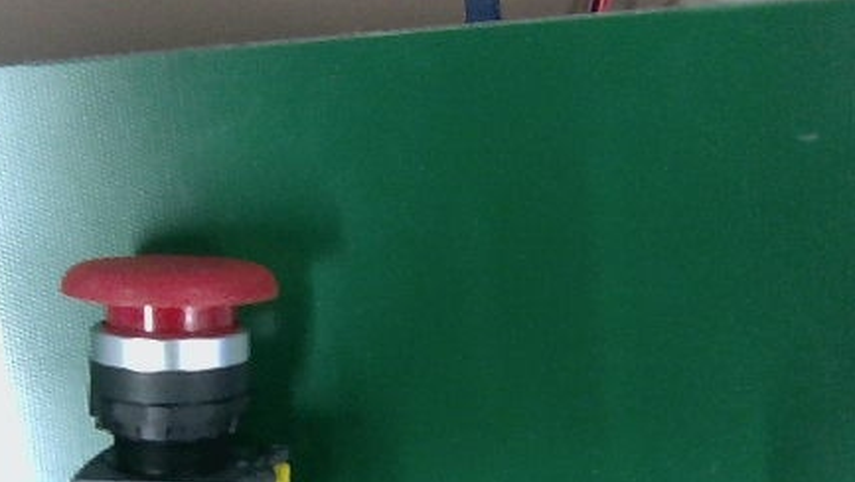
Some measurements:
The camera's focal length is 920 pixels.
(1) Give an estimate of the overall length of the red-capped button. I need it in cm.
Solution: 3.7 cm.
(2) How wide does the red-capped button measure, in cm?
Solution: 1.6 cm wide.
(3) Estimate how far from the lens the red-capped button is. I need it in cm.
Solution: Roughly 16.1 cm.
